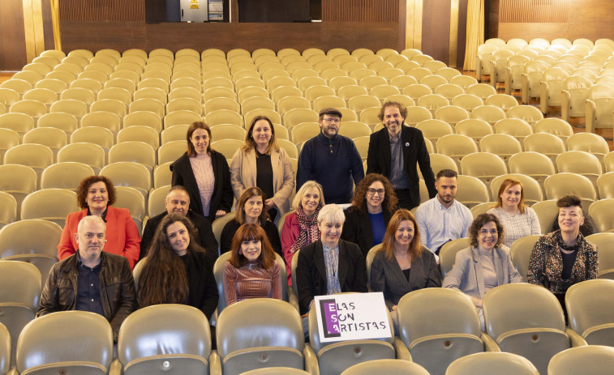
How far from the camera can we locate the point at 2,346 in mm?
2947

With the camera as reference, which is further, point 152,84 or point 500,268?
point 152,84

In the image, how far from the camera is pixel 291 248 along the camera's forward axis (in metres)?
4.14

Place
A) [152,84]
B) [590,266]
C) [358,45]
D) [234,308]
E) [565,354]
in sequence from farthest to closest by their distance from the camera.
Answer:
[358,45], [152,84], [590,266], [234,308], [565,354]

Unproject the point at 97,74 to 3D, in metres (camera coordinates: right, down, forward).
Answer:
(-2.69, -1.46, 8.80)

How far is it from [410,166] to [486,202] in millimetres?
632

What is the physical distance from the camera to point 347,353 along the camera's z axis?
3154mm

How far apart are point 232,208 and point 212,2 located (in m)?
10.2

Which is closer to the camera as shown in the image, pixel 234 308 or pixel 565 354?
pixel 565 354

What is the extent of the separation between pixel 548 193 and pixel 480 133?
1464 millimetres

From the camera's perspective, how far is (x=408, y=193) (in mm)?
5055

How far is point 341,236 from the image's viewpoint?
4.25 m

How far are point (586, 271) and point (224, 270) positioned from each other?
2.00 m

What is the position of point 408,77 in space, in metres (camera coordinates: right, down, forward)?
(1.29, -1.41, 8.75)

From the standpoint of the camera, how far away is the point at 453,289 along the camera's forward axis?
359 cm

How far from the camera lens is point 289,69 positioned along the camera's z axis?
31.3ft

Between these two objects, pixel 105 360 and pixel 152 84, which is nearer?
pixel 105 360

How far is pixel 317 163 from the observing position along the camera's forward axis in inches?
192

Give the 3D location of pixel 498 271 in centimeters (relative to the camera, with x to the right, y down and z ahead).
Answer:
(109, 48, 390)

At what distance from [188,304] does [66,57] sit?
23.8ft

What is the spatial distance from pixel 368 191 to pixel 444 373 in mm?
1359

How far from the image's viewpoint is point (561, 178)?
207 inches

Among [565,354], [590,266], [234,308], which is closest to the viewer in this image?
[565,354]
